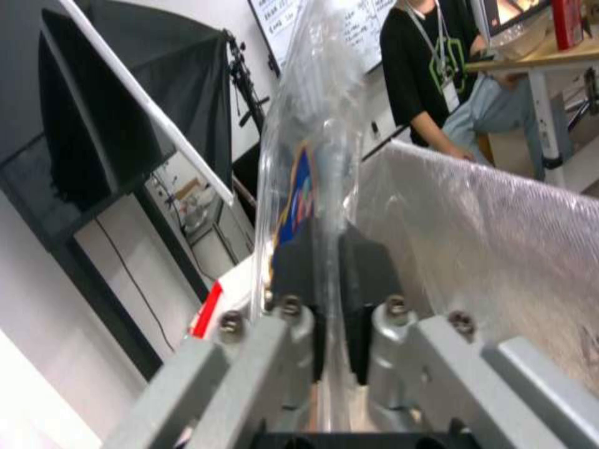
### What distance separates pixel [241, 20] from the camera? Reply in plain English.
Pixel [241, 20] is at a depth of 88.5 inches.

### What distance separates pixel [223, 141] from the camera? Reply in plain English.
Pixel [223, 141] is at a depth of 44.8 inches.

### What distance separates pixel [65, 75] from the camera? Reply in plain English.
Pixel [65, 75] is at a depth of 34.5 inches.

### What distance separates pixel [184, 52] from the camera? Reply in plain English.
Pixel [184, 52] is at a depth of 43.0 inches.

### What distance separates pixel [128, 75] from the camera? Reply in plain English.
Pixel [128, 75] is at a depth of 38.1 inches.

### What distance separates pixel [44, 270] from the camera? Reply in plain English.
Pixel [44, 270] is at a depth of 29.6 inches.

